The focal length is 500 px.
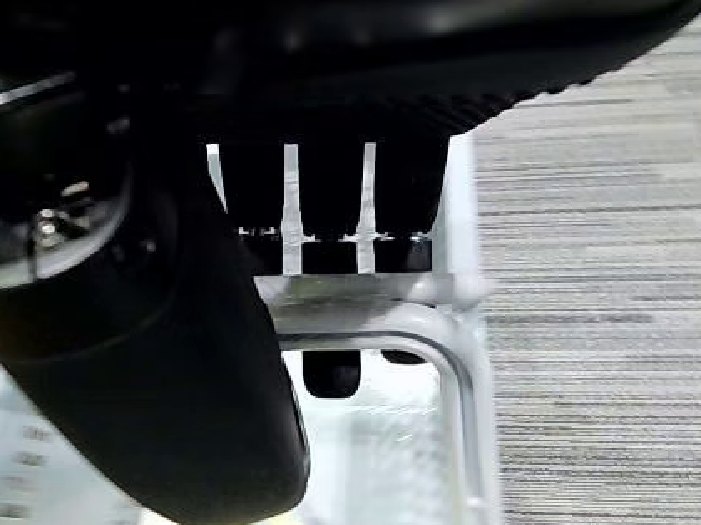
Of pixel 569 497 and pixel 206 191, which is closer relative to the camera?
pixel 206 191

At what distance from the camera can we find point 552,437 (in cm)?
64.8

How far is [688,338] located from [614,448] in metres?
0.207

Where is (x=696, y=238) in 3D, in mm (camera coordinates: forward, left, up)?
(857, -527, 34)

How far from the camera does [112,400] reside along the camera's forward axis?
2.60 inches

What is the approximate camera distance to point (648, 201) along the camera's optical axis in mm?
914

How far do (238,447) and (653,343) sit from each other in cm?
78.1

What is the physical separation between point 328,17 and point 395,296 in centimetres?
6.8

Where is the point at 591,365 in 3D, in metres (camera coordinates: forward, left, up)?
(0.712, -0.317, -0.139)

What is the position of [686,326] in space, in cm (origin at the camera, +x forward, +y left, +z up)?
(75.0, -45.4, -9.1)

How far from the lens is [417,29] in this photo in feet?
0.175

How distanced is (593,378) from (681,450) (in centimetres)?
11.9

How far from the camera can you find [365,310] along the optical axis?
0.109 meters

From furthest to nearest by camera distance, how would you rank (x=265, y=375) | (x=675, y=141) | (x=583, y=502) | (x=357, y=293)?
(x=675, y=141)
(x=583, y=502)
(x=357, y=293)
(x=265, y=375)

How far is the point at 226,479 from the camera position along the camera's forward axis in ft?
0.281

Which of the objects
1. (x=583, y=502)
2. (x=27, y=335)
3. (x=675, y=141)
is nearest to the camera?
(x=27, y=335)

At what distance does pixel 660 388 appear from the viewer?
2.260ft

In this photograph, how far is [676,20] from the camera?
0.061 meters

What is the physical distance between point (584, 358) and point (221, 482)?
723 millimetres

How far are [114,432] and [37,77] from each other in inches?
1.91

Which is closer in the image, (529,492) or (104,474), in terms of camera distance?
(104,474)

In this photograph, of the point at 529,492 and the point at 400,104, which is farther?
the point at 529,492

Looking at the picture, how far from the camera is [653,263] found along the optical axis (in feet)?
2.710
